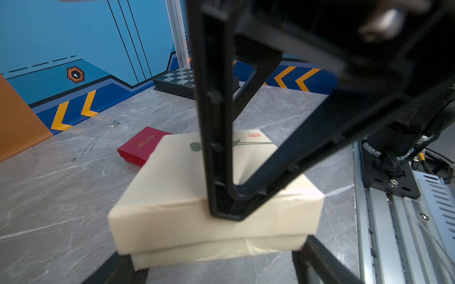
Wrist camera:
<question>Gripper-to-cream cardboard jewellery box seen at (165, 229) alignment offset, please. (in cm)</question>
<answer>Left: 2.4 cm and up: 2.7 cm.</answer>
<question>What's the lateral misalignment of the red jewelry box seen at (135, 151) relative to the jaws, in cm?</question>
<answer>Left: 17.7 cm.</answer>
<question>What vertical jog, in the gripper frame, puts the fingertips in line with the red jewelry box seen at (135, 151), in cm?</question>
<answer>Down: 7.8 cm.</answer>
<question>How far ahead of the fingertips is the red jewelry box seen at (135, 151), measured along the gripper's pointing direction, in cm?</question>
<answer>Approximately 21.5 cm.</answer>
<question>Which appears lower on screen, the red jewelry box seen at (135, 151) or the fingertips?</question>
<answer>The fingertips.</answer>
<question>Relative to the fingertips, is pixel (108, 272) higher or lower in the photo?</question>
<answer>Lower.</answer>
